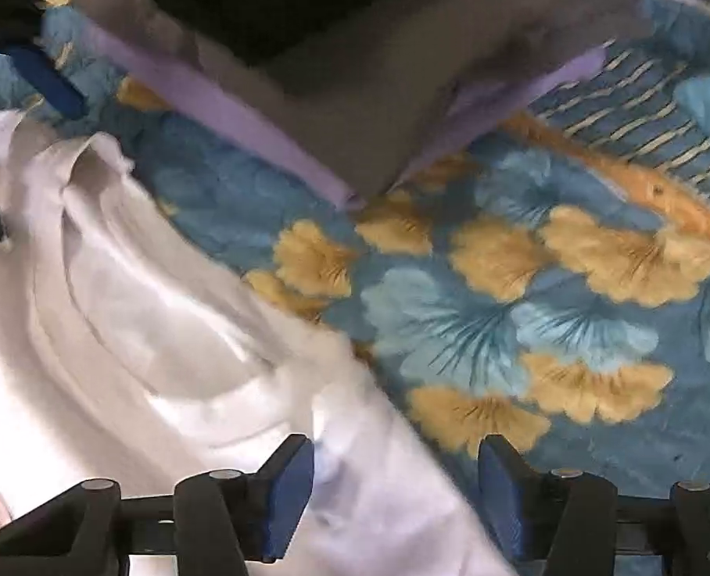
[INFO] nearer to lens (pixel (330, 62) / pixel (286, 248)): Pixel (330, 62)
[INFO] line length pixel (363, 359) to pixel (330, 62): 99 mm
[INFO] pixel (53, 113) depth value: 333 mm
[INFO] distance camera to pixel (371, 172): 190 mm
